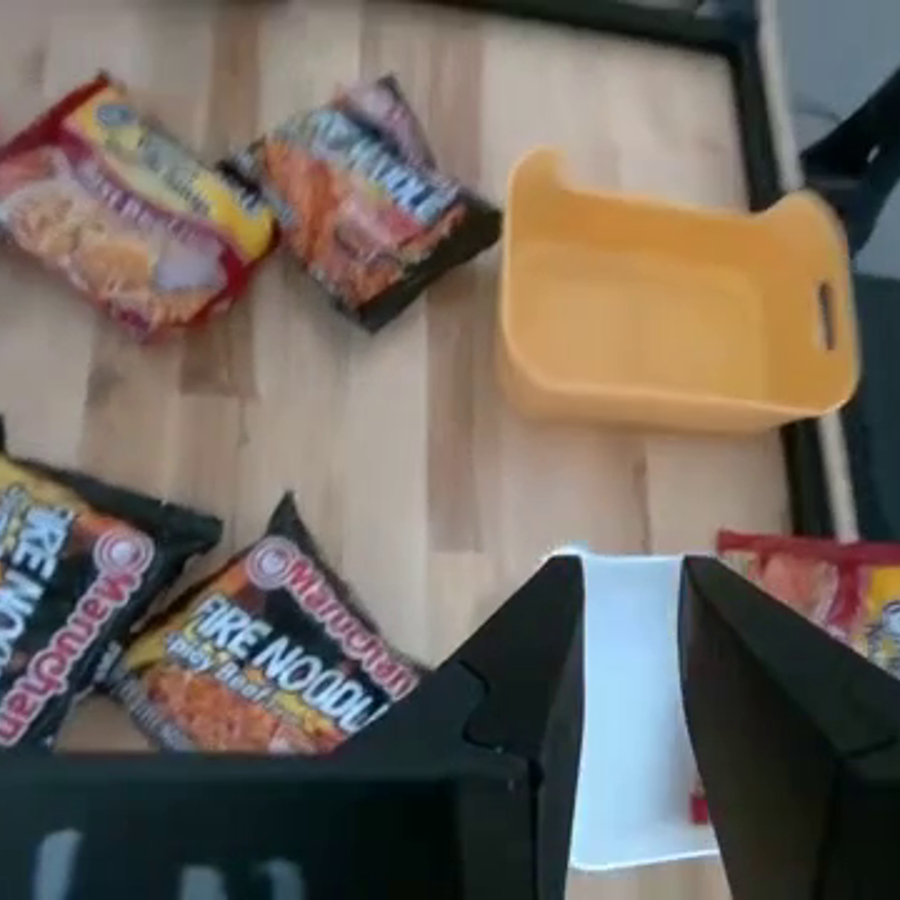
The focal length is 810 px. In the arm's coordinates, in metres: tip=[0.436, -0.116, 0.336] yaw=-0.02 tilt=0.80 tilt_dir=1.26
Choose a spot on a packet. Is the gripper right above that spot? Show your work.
Packet: pixel (93, 191)
Spot straight below the gripper: (391, 744)
Gap right in the picture ≈ -0.178 m
Gap up in the picture ≈ 0.260 m
Picture right, in the arm's axes = (cos(yaw), sin(yaw)) = (cos(-0.02), sin(-0.02)) = (1.000, -0.020)
Picture up, in the arm's axes = (-sin(yaw), cos(yaw)) = (0.020, 1.000)
Move = gap right * picture right + gap up * picture up = -0.178 * (1.000, -0.020) + 0.260 * (0.020, 1.000) = (-0.173, 0.264) m
New position = tip + move = (0.436, -0.116) + (-0.173, 0.264) = (0.263, 0.148) m
Length of the move = sqrt((-0.173)^2 + 0.264^2) = 0.316 m
Lined up (within 0.02 m)? 0.316 >= 0.02, so no
